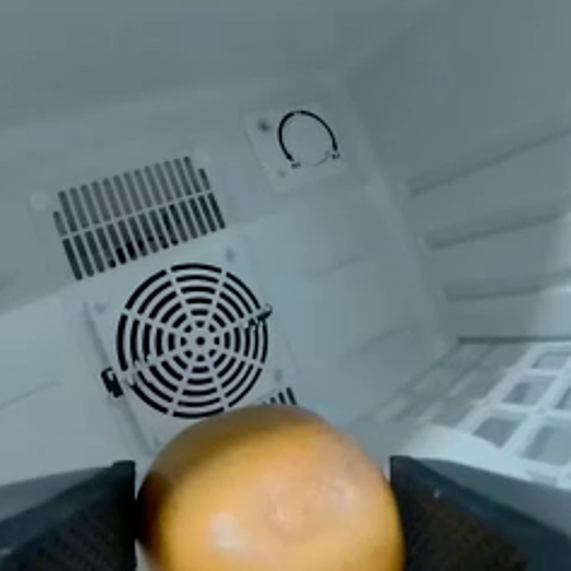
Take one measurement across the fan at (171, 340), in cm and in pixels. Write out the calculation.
Physical span ≈ 8.3 cm
Edge pixels: (114, 340), (268, 340)
Apparent span = 268 - 114 = 154 px
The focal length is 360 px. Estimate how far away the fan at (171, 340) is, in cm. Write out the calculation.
Distance = focal length * physical span / apparent span = 360 * 8.3 / 154 = 19.4 cm
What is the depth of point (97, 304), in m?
0.173
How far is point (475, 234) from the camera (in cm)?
21.4
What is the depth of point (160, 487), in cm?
7.9
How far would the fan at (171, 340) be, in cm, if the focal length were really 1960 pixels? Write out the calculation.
Distance = focal length * physical span / apparent span = 1960 * 8.3 / 154 = 105.6 cm
